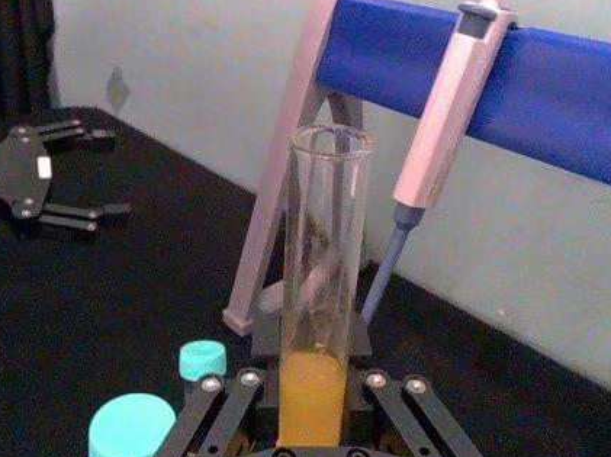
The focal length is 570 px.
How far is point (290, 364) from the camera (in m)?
0.13
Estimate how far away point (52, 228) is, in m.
0.38
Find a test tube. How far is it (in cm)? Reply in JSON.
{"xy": [333, 273], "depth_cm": 11.9}
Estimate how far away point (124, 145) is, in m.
0.79
